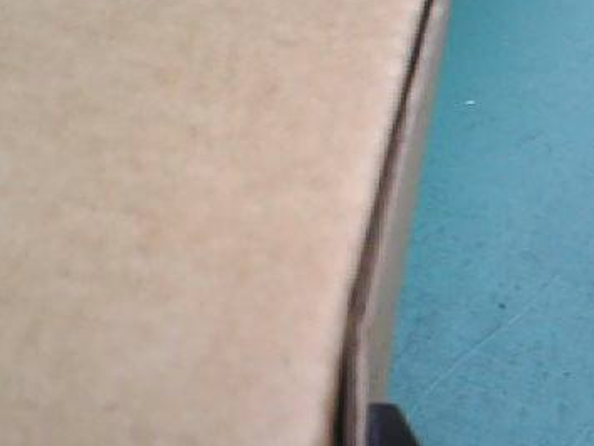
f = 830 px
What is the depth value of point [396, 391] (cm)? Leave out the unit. 27.3
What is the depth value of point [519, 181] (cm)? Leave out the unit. 31.5
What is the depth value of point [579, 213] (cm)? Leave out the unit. 30.7
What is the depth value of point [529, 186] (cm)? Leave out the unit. 31.3
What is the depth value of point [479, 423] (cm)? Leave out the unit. 26.7
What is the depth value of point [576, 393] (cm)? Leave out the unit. 27.2
